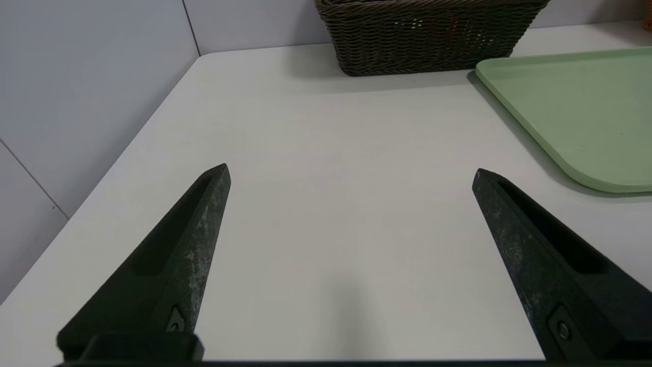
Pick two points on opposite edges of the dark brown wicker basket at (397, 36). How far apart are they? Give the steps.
Actual size ≈ 24.3 cm
Opposite edges: (331, 37), (520, 37)
Size in the image = 520 − 331 = 189 px
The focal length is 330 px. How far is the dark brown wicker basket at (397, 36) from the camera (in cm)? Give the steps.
Distance = focal length × actual size / size in the image = 330 × 24.3 / 189 = 42.4 cm
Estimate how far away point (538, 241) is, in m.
0.085
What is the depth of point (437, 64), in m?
0.447
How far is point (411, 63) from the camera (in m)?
0.445
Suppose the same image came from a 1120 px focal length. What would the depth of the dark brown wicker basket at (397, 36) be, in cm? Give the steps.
Distance = focal length × actual size / size in the image = 1120 × 24.3 / 189 = 144.0 cm
